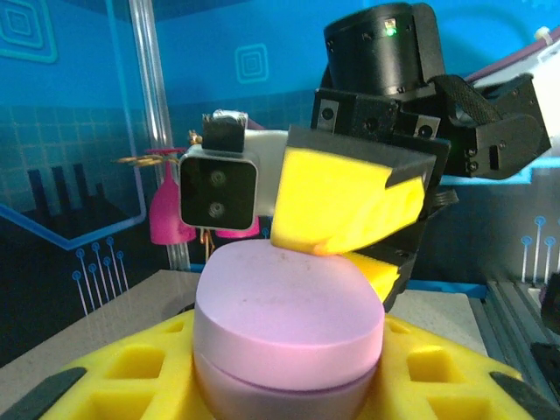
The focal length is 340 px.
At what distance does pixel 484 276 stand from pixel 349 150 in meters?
0.71

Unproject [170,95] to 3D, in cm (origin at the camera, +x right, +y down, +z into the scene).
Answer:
(-26.9, -27.9, 83.3)

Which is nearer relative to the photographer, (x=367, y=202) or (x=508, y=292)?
(x=367, y=202)

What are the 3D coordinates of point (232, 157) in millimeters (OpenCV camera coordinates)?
(-25, -27, 176)

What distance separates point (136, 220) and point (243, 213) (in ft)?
2.28

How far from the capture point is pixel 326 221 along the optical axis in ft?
0.31

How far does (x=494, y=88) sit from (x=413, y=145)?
0.489 ft

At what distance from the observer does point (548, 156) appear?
1.948 ft

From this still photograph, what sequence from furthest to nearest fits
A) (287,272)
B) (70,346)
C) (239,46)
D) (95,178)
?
(239,46) → (95,178) → (70,346) → (287,272)

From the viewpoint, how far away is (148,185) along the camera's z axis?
841 millimetres

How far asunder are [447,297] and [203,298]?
665mm

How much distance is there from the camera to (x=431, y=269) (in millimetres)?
710

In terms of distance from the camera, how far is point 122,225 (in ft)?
2.51

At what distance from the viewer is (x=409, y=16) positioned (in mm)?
204

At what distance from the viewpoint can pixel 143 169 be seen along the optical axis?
826 mm

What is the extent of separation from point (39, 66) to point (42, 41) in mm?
47

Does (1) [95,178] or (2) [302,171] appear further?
(1) [95,178]

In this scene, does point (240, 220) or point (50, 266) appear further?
point (50, 266)

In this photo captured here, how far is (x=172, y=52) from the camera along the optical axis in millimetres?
802

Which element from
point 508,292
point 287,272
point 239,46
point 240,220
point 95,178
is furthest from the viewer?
point 239,46

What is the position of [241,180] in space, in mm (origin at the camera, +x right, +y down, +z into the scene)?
(-20, -15, 180)

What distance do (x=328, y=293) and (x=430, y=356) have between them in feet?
0.08

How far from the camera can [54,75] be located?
615 millimetres
